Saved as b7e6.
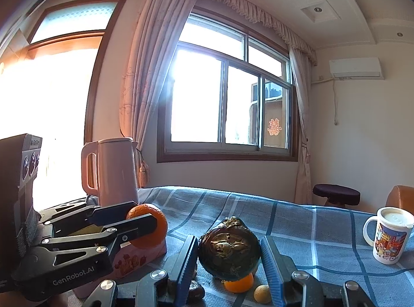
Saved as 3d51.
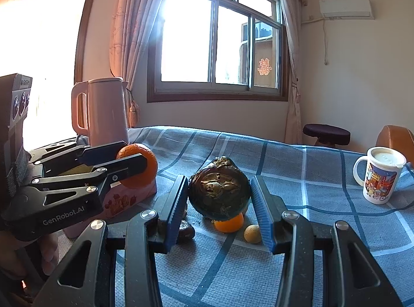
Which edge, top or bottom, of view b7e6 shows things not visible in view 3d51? top
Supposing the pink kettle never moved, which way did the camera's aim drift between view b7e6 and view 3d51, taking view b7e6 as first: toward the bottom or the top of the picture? the bottom
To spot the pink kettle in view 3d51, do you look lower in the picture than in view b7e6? no
